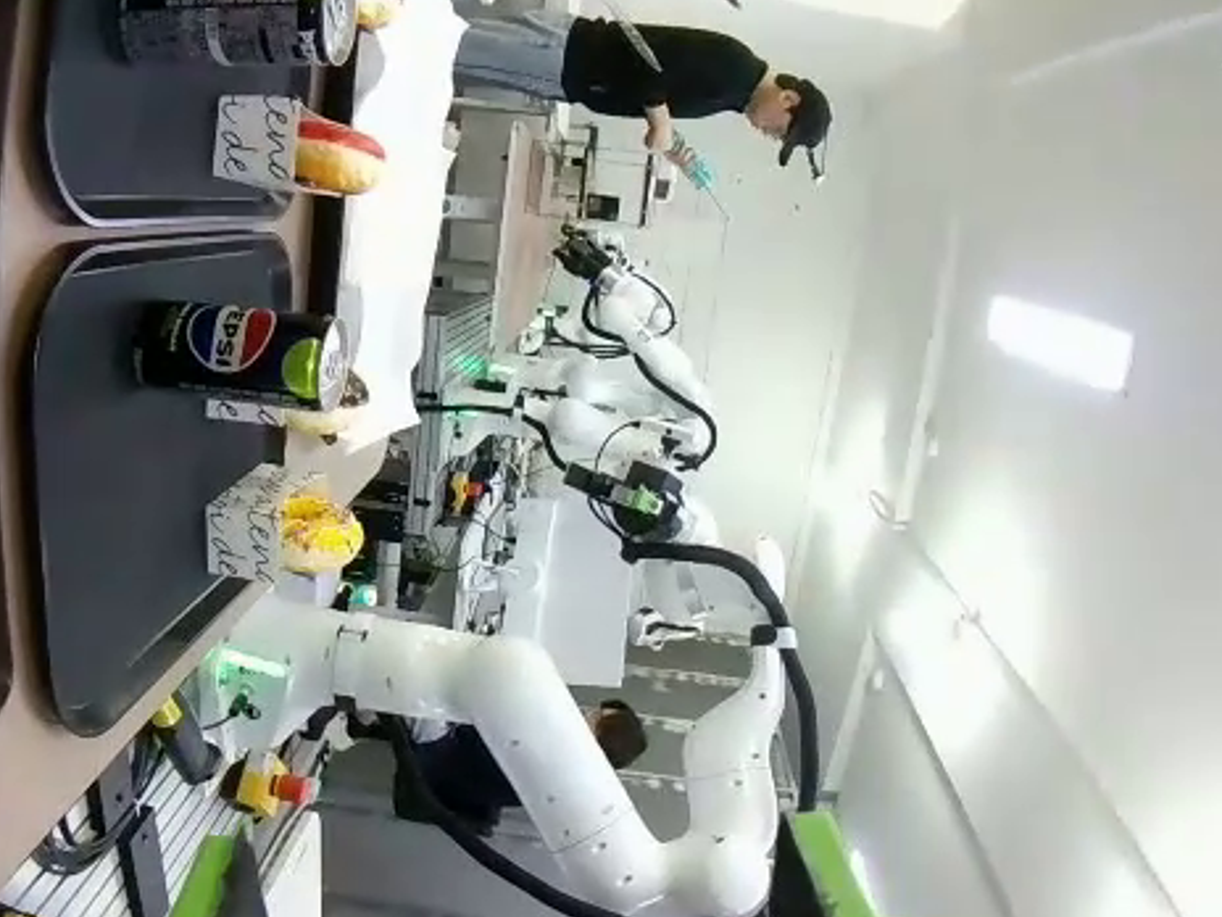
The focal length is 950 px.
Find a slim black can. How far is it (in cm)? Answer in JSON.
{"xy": [222, 349], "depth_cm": 46.7}
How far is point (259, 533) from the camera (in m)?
0.63
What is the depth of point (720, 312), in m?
4.31
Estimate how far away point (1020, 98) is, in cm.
264.6
